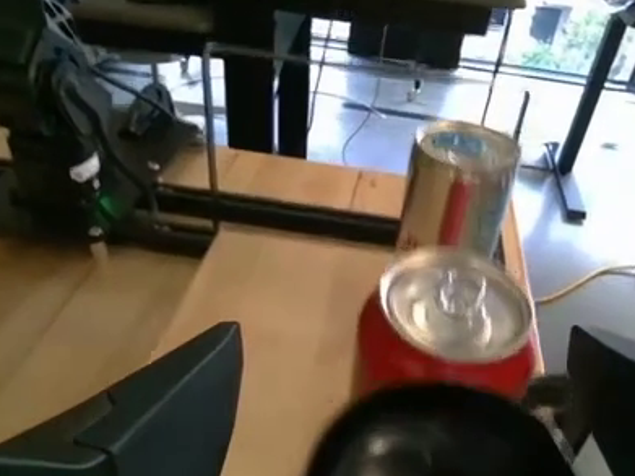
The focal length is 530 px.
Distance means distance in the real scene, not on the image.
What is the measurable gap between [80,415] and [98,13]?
2.703ft

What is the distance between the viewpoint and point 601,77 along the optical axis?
204.1 cm

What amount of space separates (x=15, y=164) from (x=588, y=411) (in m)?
0.454

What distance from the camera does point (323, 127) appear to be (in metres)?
2.429

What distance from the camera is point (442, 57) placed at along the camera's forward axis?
3.074m

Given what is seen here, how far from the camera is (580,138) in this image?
2175 mm

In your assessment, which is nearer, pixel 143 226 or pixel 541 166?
pixel 143 226

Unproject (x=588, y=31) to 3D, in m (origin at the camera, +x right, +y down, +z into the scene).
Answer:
(1.579, -1.202, 2.947)

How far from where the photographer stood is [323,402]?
0.943 feet

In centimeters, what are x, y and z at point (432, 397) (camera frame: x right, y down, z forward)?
(2.4, 3.3, 10.5)

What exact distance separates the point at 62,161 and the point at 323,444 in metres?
0.395

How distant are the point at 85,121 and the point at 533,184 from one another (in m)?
2.074

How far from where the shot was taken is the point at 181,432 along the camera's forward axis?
0.251 ft

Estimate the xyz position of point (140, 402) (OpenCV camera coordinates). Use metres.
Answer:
(-0.023, 0.021, 0.070)

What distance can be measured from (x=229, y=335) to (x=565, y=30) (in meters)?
3.490

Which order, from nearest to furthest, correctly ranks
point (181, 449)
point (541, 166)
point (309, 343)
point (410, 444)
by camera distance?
point (181, 449), point (410, 444), point (309, 343), point (541, 166)

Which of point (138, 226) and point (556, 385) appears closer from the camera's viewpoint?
point (556, 385)

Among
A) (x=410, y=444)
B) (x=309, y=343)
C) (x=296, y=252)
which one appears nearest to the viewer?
(x=410, y=444)

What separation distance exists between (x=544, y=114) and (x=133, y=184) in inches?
108.09

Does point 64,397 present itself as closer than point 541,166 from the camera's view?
Yes

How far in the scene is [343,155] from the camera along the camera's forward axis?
2227mm

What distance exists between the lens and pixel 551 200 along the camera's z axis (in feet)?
6.797

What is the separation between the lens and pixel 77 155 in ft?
1.400
